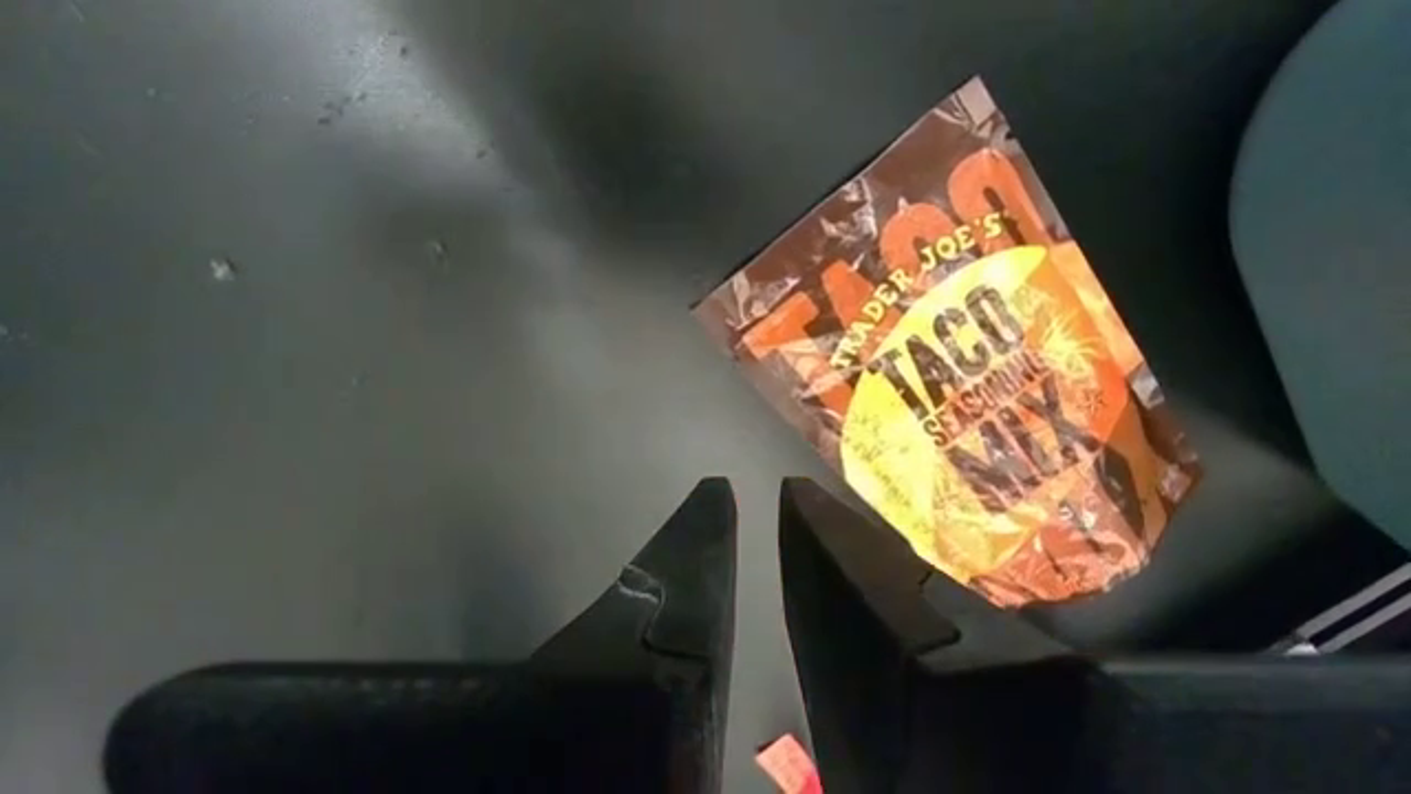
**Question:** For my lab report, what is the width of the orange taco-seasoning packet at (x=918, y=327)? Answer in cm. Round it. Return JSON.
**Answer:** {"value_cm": 8}

